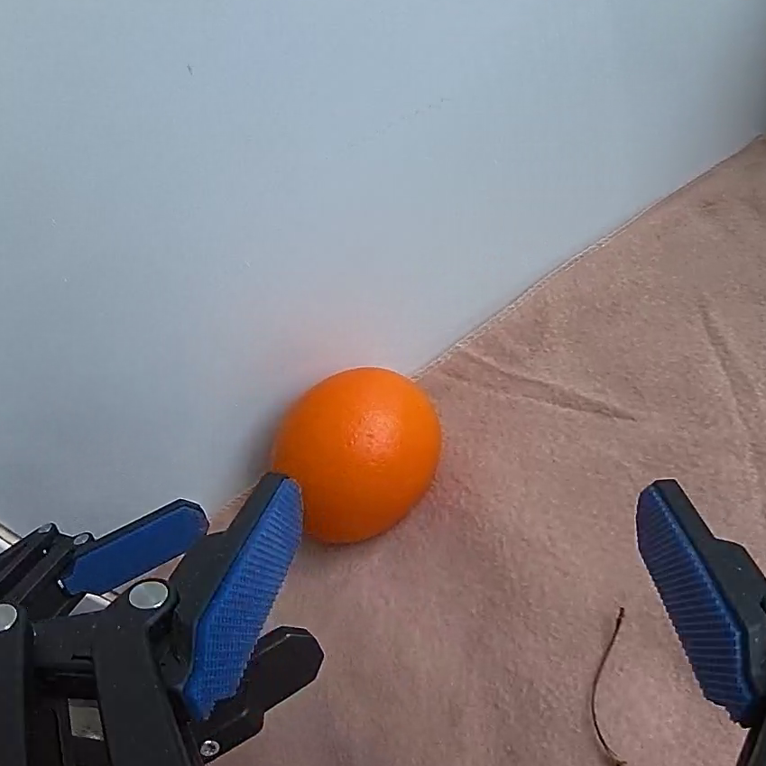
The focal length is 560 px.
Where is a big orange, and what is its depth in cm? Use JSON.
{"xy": [358, 439], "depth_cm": 20.1}
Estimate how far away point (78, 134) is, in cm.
14.2
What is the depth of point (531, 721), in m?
0.15
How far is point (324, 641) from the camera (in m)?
0.20
